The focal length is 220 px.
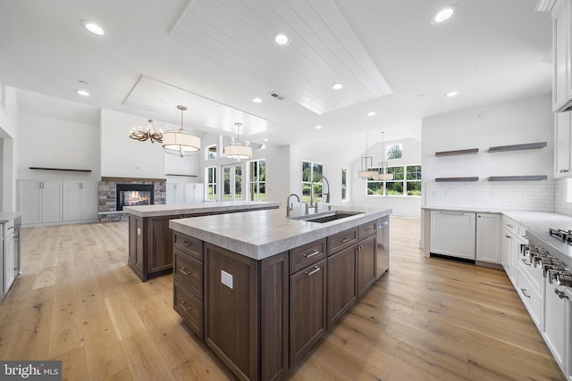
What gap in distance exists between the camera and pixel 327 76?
2.51 meters

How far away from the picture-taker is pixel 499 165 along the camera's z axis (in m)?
3.56

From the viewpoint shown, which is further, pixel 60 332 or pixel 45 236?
pixel 45 236

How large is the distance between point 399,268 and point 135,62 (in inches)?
169

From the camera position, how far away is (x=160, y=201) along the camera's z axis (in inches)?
343

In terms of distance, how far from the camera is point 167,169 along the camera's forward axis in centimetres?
1012

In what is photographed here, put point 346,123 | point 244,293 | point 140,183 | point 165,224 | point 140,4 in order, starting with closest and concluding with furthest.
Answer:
point 244,293 < point 140,4 < point 165,224 < point 346,123 < point 140,183

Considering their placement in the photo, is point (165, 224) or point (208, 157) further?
point (208, 157)

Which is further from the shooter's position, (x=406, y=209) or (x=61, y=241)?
(x=406, y=209)

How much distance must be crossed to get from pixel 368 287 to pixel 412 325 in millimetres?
589

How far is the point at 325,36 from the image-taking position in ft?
6.08

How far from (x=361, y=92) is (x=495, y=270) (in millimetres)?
3249

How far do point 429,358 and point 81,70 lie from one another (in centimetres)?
434

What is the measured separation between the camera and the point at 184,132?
3.52 metres

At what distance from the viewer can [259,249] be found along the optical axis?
1140 mm

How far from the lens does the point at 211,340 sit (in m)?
1.53

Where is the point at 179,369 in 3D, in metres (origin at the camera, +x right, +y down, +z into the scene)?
(-0.71, 1.19, 1.43)

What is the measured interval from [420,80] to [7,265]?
17.2 ft

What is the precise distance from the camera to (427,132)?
416cm

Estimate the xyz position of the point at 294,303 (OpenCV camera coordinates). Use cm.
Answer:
(5, 73, 139)

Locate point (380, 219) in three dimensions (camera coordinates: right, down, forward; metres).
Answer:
(1.19, 0.36, 2.73)

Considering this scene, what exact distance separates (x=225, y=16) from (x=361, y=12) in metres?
1.03

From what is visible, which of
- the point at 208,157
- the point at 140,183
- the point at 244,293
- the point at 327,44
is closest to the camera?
the point at 244,293
